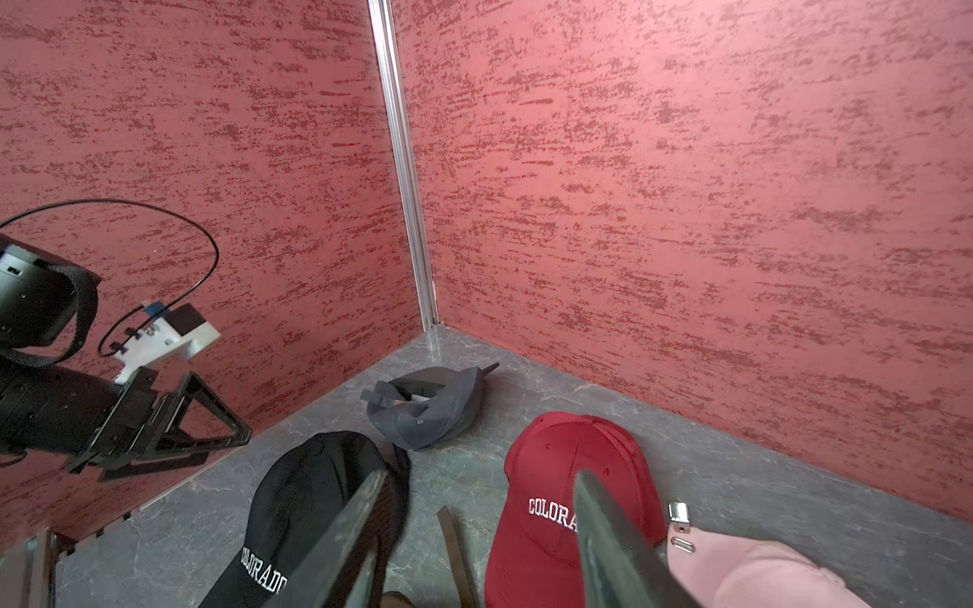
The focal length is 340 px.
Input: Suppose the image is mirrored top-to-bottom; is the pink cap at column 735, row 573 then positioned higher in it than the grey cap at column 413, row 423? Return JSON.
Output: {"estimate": "yes"}
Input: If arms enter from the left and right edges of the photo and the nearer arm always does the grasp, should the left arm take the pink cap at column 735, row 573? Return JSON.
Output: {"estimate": "no"}
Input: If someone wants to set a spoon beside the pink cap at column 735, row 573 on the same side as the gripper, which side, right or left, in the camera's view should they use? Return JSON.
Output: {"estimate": "left"}
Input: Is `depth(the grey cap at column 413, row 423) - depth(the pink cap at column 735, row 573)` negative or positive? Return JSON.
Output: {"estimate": "positive"}
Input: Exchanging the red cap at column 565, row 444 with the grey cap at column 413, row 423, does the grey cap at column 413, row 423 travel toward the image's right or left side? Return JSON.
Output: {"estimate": "right"}
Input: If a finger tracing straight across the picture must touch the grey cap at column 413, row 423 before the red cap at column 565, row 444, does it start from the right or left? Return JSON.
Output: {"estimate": "left"}
